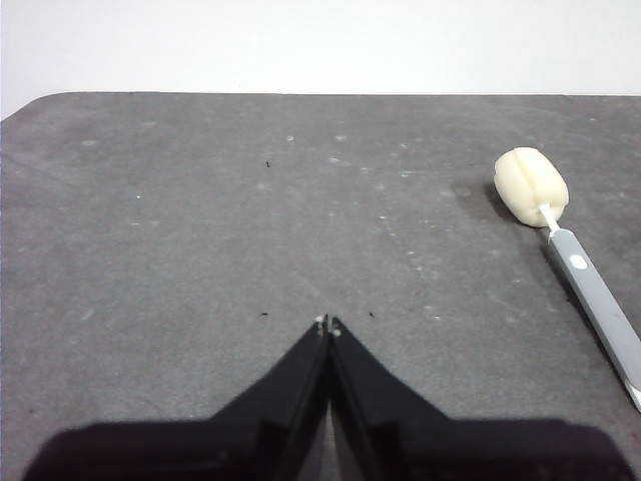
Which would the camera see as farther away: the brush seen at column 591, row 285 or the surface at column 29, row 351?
the brush seen at column 591, row 285
